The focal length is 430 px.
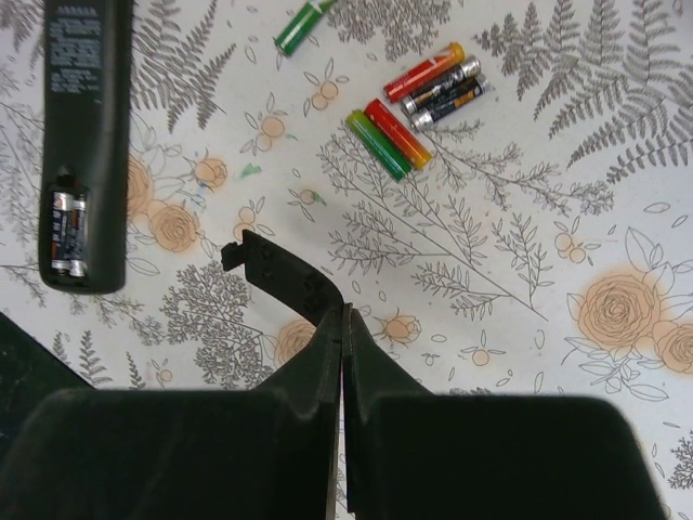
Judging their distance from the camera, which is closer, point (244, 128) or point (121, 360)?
point (244, 128)

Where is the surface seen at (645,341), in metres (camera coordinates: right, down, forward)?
(0.162, 0.042, 0.227)

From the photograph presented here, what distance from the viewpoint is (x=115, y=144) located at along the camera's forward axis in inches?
9.17

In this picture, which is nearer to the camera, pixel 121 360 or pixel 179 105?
pixel 179 105

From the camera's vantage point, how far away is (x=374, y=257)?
0.237 metres

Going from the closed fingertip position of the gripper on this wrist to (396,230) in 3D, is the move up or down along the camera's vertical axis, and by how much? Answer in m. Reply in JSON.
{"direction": "up", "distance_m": 0.038}

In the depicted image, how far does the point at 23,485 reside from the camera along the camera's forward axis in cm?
3.0

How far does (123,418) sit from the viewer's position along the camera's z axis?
33mm

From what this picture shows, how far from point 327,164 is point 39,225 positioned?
0.166 meters

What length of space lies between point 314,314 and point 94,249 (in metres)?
0.151

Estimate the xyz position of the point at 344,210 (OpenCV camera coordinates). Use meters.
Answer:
(-0.001, -0.030, 0.236)

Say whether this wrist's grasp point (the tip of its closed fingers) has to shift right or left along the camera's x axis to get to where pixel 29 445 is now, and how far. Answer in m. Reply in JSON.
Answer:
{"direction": "left", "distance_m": 0.023}

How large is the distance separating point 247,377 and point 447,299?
0.126 meters

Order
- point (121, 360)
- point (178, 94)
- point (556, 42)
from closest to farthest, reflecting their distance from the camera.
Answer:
point (556, 42) < point (178, 94) < point (121, 360)

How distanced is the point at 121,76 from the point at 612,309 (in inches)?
11.62

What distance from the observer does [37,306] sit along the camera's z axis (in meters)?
0.263

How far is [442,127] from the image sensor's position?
22.5 centimetres

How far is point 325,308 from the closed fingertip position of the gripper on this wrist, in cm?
1.2

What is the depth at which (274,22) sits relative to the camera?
228mm

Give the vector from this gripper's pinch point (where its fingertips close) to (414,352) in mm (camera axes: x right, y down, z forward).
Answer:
(39, 31, 92)

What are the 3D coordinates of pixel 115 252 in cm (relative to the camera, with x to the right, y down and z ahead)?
(-13.3, -0.7, 24.3)

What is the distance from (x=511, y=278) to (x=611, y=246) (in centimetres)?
5.4

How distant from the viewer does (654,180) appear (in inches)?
8.57

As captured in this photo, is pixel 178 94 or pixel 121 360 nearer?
pixel 178 94

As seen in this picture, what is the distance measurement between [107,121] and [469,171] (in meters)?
0.198

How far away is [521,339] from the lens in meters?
0.234

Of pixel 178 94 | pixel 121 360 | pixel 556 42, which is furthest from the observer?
pixel 121 360
